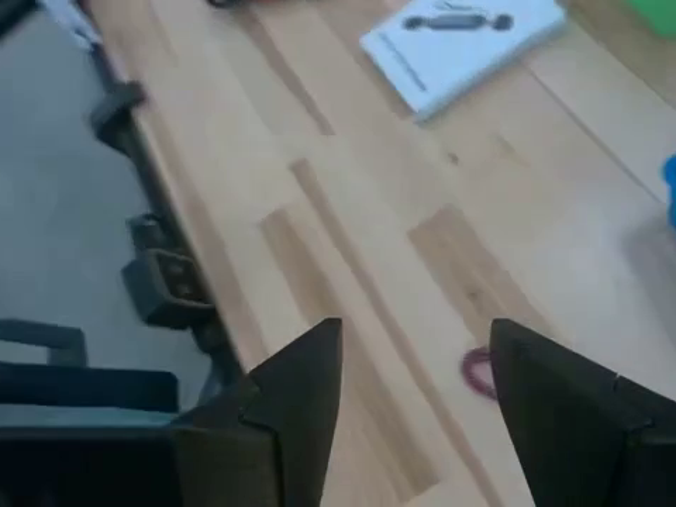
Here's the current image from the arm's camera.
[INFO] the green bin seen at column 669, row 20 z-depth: 28 cm
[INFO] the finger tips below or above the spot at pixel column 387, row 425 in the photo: above
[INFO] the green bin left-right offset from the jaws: 17 cm right
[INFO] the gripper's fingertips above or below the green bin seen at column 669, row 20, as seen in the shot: below
